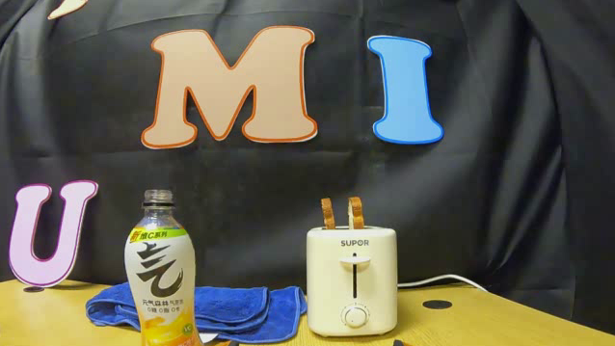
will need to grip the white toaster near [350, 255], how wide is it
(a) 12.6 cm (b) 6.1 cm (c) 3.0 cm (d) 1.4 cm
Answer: (a) 12.6 cm
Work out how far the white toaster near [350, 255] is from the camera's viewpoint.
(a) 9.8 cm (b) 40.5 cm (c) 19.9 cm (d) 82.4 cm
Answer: (b) 40.5 cm
